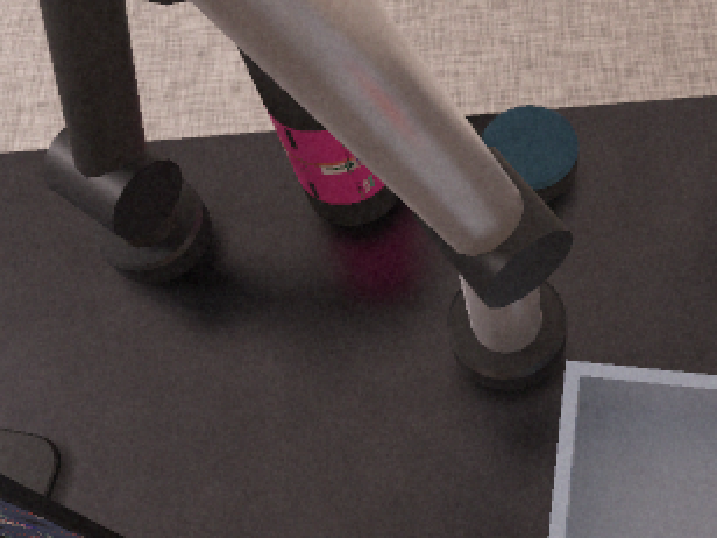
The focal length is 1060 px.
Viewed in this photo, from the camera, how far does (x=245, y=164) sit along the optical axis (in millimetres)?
975

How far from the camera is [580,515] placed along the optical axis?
78.9 centimetres

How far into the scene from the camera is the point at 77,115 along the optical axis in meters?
0.780

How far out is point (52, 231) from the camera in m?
0.981

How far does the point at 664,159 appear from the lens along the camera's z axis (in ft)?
2.957

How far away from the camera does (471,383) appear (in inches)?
33.47

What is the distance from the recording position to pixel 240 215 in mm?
954

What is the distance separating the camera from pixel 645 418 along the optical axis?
809 mm

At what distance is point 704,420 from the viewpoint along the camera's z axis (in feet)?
2.624
